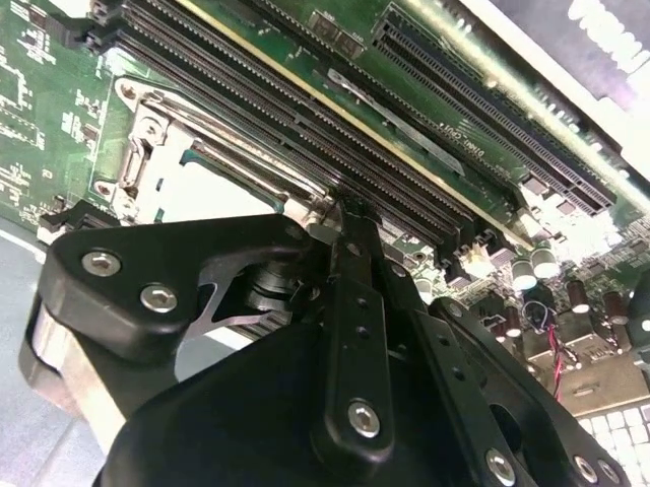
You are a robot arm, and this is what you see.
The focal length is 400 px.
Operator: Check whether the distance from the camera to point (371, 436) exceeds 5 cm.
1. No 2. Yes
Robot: 2
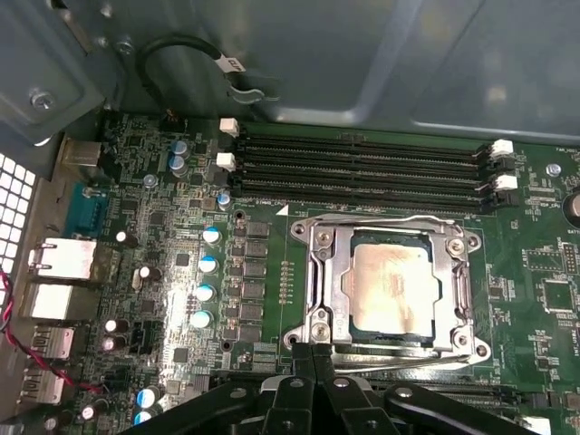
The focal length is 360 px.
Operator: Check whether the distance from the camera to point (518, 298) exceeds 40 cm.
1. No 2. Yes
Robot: 1
